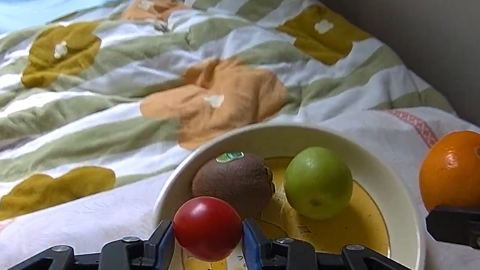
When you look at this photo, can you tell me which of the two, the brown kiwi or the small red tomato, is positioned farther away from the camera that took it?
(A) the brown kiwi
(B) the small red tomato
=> (A) the brown kiwi
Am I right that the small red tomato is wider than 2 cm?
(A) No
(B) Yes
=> (B) Yes
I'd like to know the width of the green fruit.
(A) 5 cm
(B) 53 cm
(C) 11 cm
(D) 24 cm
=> (A) 5 cm
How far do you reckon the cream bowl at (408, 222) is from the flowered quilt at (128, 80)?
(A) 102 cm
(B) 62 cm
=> (B) 62 cm
